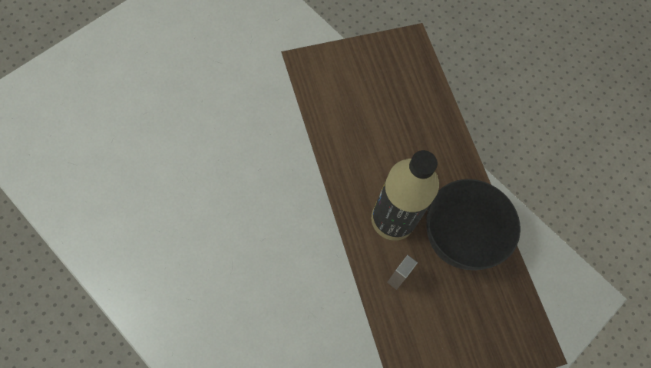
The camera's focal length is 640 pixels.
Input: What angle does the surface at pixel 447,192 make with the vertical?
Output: ~14°
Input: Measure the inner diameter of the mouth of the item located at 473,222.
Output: ~122 mm
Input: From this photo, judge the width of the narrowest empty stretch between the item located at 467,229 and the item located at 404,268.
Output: ~39 mm
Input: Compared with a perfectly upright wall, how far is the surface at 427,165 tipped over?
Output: ~90°
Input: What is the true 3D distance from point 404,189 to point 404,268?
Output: ~113 mm
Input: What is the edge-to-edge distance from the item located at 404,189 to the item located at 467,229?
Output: ~5 mm
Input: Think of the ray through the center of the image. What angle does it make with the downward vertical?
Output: ~23°
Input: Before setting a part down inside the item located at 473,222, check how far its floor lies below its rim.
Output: ~44 mm
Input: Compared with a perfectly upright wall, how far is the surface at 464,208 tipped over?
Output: ~90°
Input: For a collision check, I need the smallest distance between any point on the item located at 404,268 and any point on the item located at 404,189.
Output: ~39 mm
